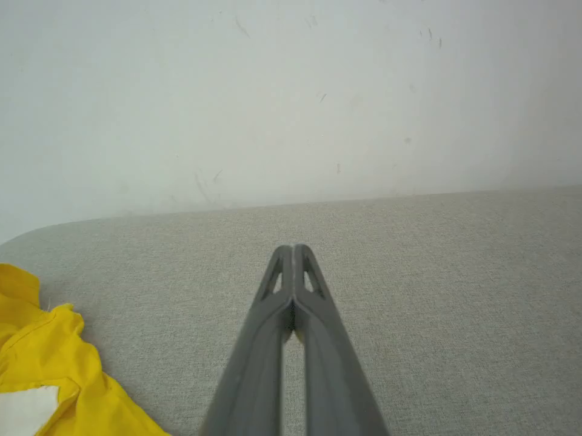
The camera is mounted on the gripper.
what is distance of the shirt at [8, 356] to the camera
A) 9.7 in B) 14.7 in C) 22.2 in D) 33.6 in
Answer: A)
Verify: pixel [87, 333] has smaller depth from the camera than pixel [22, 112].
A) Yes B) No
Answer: A)
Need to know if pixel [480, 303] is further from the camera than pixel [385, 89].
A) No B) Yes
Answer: A)
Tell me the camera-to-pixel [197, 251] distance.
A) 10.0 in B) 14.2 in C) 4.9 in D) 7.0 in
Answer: B)
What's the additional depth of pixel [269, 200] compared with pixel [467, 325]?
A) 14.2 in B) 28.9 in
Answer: A)
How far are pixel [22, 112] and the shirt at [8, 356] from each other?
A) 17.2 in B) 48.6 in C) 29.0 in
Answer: A)
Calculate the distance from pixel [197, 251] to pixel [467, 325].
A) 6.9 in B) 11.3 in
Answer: B)
